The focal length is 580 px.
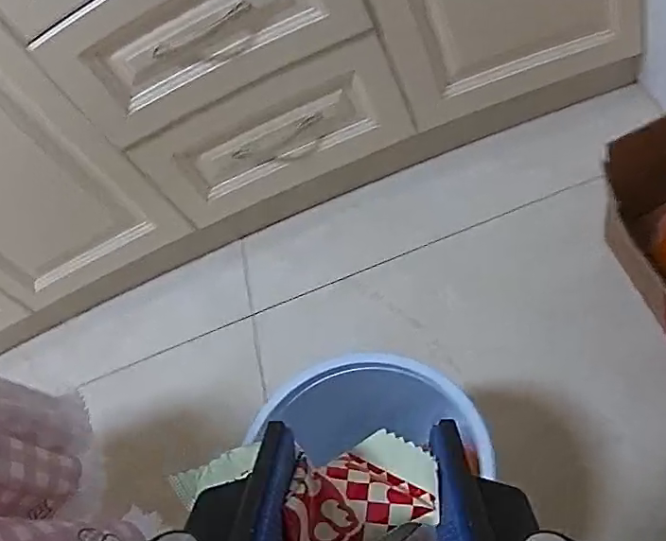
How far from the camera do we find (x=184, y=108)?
30.88 inches

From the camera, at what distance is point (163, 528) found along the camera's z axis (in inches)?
16.57

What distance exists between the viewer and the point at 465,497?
9.0 centimetres

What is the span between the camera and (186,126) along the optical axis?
0.81 meters

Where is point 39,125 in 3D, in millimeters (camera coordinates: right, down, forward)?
(-419, -208, 740)

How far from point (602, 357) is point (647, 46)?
0.52m

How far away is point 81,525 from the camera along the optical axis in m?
0.35

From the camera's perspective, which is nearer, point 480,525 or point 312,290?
point 480,525

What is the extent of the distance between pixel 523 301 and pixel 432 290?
0.455 feet

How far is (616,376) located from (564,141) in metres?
0.42

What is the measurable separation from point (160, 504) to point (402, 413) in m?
0.47

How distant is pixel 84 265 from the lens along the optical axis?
1000 millimetres

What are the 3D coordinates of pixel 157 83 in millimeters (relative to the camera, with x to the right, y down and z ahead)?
(-239, -253, 739)

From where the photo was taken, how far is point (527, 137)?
0.94 m

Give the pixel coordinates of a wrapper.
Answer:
[358, 510]

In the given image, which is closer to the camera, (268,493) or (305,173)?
(268,493)

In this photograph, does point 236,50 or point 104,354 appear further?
point 104,354

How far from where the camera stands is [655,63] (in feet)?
2.66
